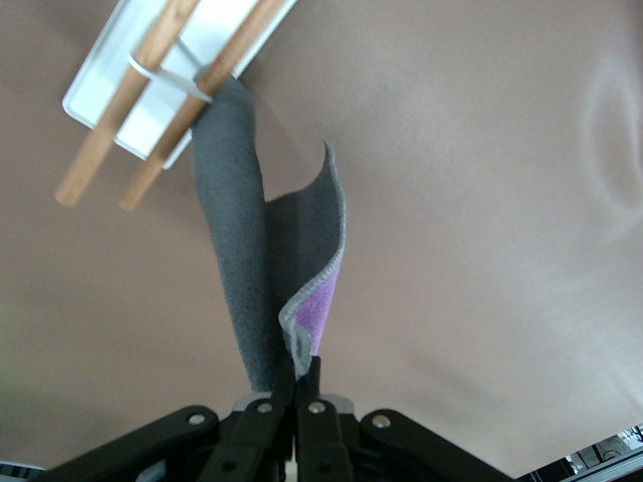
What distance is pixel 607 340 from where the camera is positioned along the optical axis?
0.857 metres

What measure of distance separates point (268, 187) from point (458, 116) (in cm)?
23.3

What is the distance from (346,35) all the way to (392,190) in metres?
0.191

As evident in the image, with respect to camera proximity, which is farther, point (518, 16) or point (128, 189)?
point (518, 16)

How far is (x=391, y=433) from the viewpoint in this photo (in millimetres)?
105

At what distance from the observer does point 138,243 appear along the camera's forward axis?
1.541ft

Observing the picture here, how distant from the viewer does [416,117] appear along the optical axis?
0.436m

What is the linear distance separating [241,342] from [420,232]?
0.412 meters

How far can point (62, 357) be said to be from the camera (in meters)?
0.568

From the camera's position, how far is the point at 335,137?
0.432m

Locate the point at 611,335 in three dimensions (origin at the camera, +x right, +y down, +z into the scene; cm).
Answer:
(62.9, 19.9, 84.6)

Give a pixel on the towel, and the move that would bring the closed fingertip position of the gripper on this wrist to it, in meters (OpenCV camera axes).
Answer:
(241,261), offset (-0.031, -0.054, 0.031)

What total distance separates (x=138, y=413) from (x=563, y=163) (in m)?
0.792

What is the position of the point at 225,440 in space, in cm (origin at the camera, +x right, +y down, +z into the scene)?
(-2.6, 5.2, 10.2)

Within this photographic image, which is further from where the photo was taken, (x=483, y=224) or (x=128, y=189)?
(x=483, y=224)

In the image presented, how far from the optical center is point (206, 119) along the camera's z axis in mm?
273

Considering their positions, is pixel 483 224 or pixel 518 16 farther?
pixel 483 224

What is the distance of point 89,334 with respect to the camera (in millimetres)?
549
